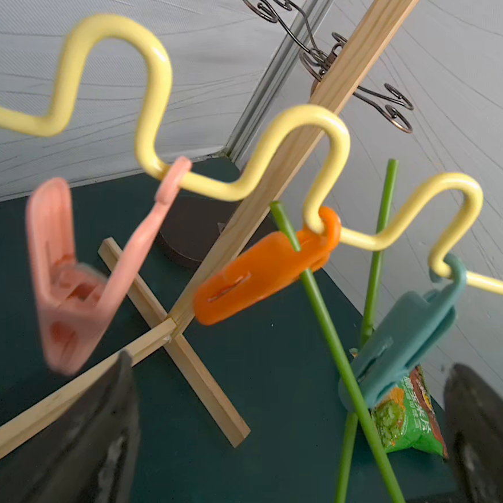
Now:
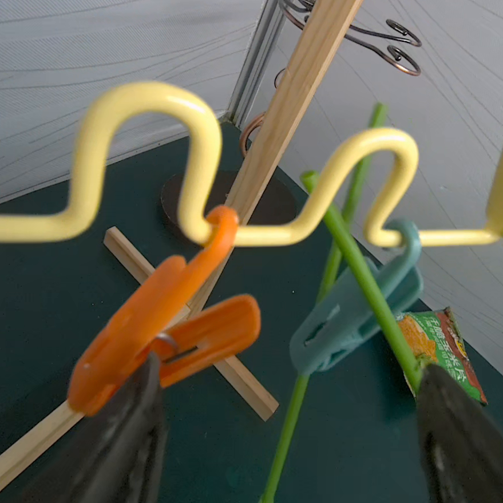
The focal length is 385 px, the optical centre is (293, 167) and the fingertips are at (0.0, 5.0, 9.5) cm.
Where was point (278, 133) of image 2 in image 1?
[284, 170]
